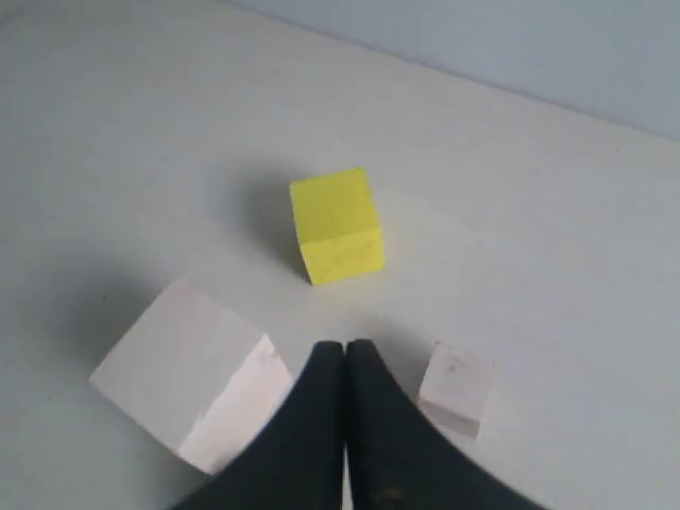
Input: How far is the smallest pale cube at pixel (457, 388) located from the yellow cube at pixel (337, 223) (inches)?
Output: 5.4 in.
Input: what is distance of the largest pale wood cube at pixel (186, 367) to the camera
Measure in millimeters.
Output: 315 mm.
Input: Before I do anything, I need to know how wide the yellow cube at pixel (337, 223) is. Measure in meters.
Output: 0.060 m.
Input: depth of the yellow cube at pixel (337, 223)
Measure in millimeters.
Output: 379 mm.
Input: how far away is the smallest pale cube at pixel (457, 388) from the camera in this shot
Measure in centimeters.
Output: 33.3 cm.
